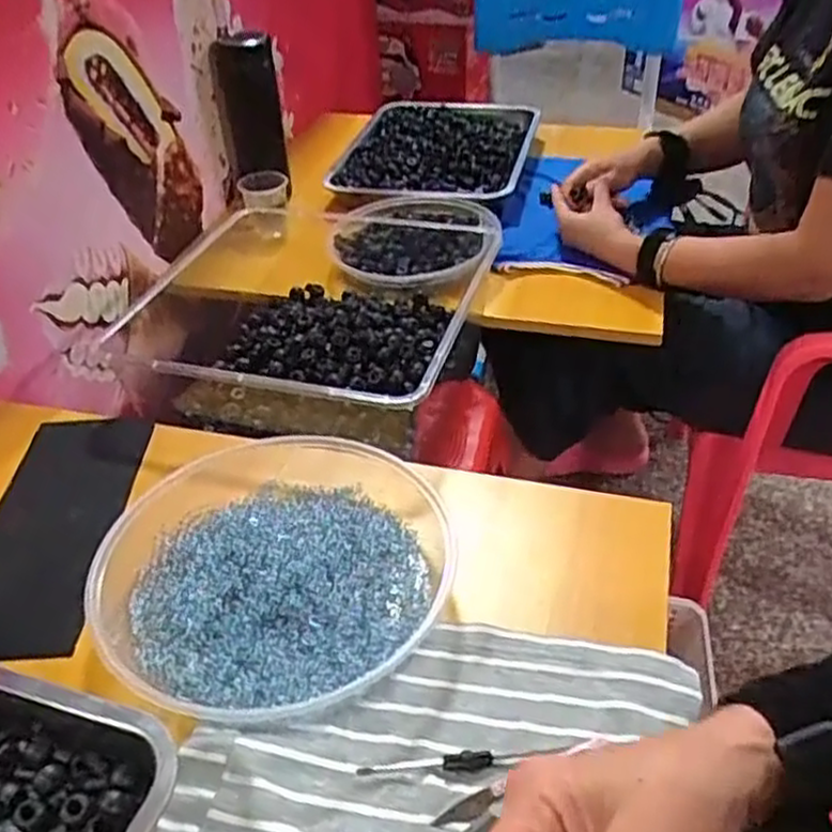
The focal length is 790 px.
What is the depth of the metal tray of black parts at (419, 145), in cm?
115.2
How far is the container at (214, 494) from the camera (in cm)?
52.2
